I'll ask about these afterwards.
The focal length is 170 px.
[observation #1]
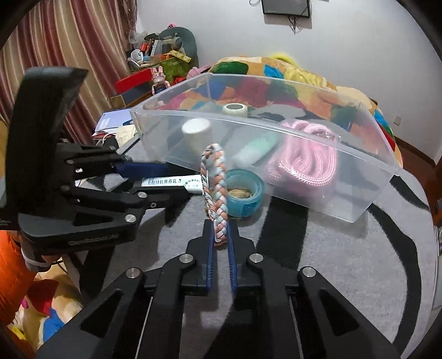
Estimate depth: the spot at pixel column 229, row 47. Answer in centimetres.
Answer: 127.9 cm
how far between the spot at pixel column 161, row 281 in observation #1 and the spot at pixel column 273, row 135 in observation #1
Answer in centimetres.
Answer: 10.7 cm
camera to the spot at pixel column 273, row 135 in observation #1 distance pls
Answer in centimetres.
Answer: 10.8 cm
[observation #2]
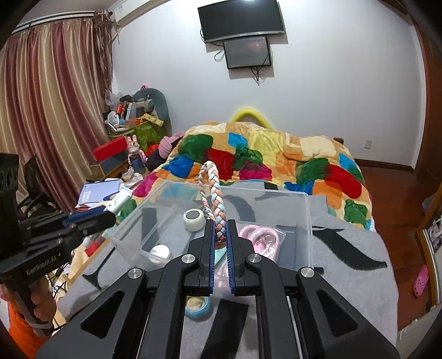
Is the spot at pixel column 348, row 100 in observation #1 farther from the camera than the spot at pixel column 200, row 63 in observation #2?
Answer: No
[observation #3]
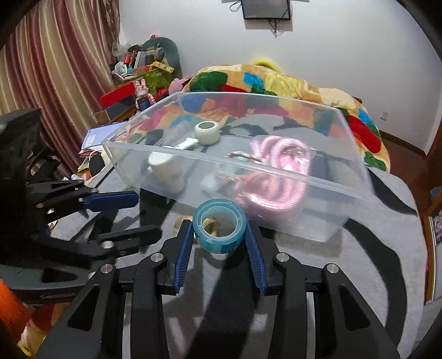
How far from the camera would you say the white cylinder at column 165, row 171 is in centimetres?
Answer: 14.9 cm
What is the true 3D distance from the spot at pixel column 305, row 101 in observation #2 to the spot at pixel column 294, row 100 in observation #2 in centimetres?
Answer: 10.7 cm
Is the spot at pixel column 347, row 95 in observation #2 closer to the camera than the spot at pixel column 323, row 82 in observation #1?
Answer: No
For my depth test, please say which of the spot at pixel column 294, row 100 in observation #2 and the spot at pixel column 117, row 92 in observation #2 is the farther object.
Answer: The spot at pixel column 117, row 92 in observation #2
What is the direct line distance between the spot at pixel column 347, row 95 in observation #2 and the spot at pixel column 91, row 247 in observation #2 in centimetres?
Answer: 202.0 cm
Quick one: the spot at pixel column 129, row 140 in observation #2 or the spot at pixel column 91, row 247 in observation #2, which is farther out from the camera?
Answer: The spot at pixel column 129, row 140 in observation #2
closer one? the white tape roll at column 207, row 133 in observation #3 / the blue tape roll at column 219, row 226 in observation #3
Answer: The blue tape roll
